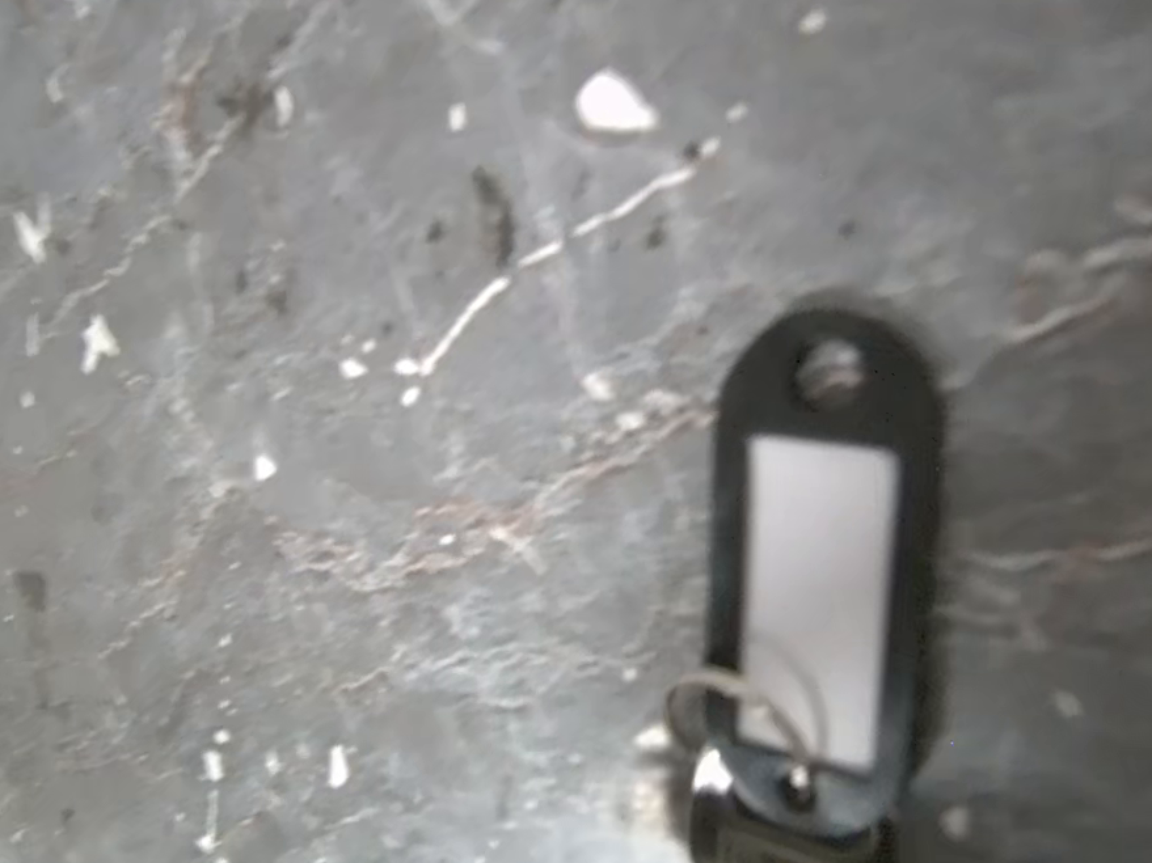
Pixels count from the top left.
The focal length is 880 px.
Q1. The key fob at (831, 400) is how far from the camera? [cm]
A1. 8.3

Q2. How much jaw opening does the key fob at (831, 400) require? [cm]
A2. 2.3

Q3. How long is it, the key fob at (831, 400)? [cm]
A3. 5.0

